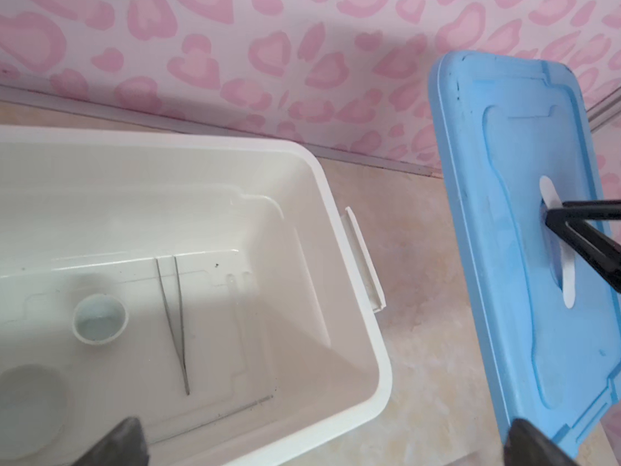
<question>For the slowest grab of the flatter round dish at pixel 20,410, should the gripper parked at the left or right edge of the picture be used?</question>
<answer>right</answer>
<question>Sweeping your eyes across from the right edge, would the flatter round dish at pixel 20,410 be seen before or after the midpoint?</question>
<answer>after</answer>
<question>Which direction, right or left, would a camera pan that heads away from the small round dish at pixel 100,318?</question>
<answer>right</answer>
